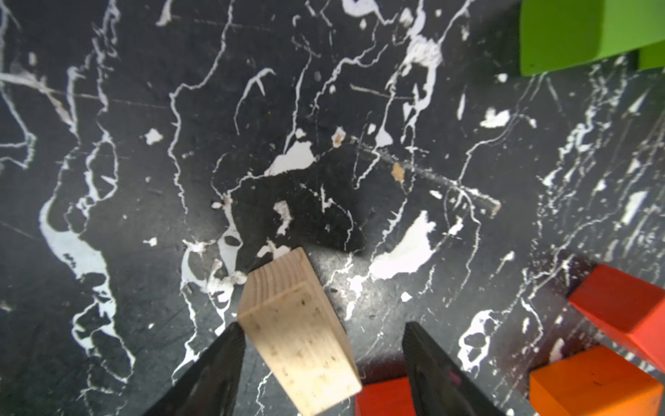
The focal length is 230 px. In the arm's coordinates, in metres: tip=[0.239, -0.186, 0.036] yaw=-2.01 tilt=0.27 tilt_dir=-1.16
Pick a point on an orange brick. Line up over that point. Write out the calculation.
Orange brick: at (590, 384)
Going straight down, the gripper lands at: (326, 336)
Error right in the picture ≈ 0.168 m
Error up in the picture ≈ -0.067 m
Picture right, in the arm's axes = (cos(yaw), sin(yaw)) = (cos(-2.01), sin(-2.01)) = (-0.425, -0.905)
Picture up, in the arm's axes = (-sin(yaw), cos(yaw)) = (0.905, -0.425)
Move = error right * picture right + error up * picture up = 0.168 * (-0.425, -0.905) + (-0.067) * (0.905, -0.425) = (-0.132, -0.124) m
Goal = tip + move = (0.239, -0.186) + (-0.132, -0.124) = (0.107, -0.310) m
Length of the move = sqrt((-0.132)^2 + (-0.124)^2) = 0.181 m
Lined up already (within 0.02 m)? 0.181 >= 0.02, so no
